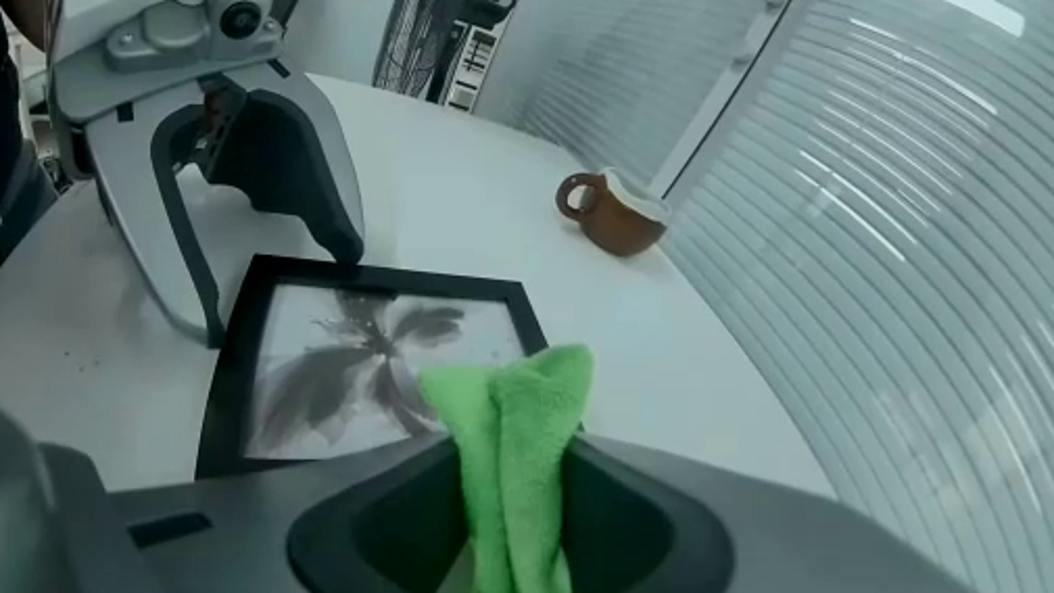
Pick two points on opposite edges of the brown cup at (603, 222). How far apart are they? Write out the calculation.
Real size ≈ 6.3 cm
Edge pixels: (592, 241), (624, 189)
Size in the image = √((624 − 592)² + (241 − 189)²) = 61 px
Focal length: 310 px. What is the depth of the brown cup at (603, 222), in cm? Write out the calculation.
Distance = focal length × real size / size in the image = 310 × 6.3 / 61 = 32.0 cm
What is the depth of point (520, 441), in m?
0.09
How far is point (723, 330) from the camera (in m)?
0.33
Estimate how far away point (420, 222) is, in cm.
23.0
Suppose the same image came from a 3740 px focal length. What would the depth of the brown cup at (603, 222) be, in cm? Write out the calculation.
Distance = focal length × real size / size in the image = 3740 × 6.3 / 61 = 386.3 cm
